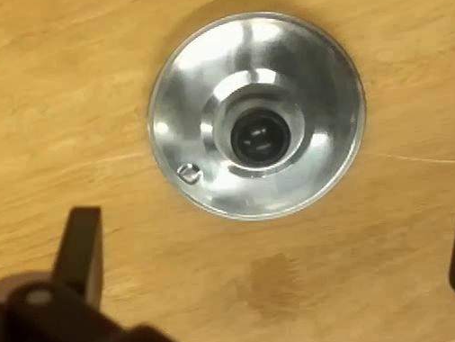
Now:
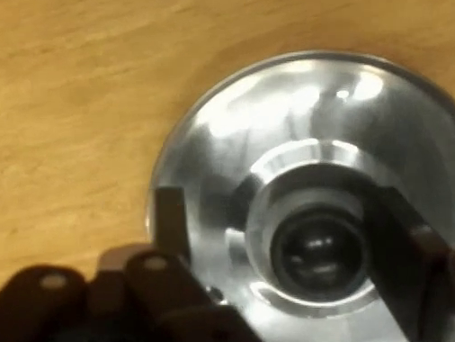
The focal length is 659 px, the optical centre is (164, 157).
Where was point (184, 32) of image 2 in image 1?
[138, 14]
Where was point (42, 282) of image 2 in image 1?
on the gripper
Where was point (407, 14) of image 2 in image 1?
out of view
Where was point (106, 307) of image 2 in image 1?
on the gripper
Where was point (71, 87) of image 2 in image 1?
[65, 55]
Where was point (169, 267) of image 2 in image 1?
on the gripper
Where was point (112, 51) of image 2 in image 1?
[91, 29]
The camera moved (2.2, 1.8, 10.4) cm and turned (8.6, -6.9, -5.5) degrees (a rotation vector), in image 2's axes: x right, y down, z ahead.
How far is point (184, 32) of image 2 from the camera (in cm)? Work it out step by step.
Same point in image 1: (138, 14)
Lens distortion: small
Corrected for the turn = (138, 14) rotated by (-8.6, 6.9, 5.5) degrees = (226, 117)
Parallax in y = 117 - 32 = 85 px
Pixels from centre = 117 - 157 = -40 px
Depth = (focal length · move down - pixels from centre · move ahead) / parallax = (659 · 1.8 - (-40) · 10.4) / 85 = (1186.2 - (-416)) / 85 = 1602.2 / 85 = 18.8 cm
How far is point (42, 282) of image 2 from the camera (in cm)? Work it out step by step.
Same point in image 1: it moves with the camera, so can't triangulate
Estimated depth ≈ 11.5 cm
